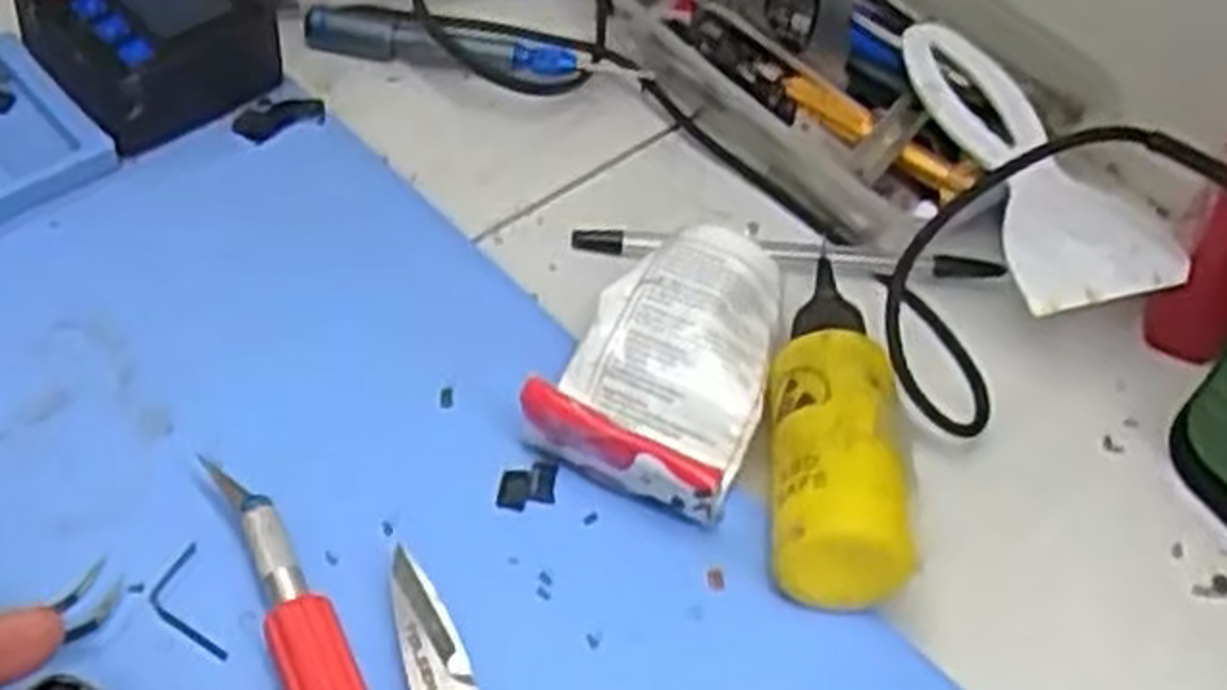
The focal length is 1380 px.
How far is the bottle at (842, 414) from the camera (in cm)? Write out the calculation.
Opposite edges: (827, 260), (838, 611)
True span ≈ 10.1 cm
Span in pixels = √((838 - 827)² + (611 - 260)²) = 351 px
Distance from the camera = focal length · true span / span in pixels = 1380 · 10.1 / 351 = 39.7 cm
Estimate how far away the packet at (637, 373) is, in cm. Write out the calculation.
Opposite edges: (722, 226), (605, 482)
True span ≈ 8.3 cm
Span in pixels = √((722 - 605)² + (482 - 226)²) = 281 px
Distance from the camera = focal length · true span / span in pixels = 1380 · 8.3 / 281 = 40.8 cm
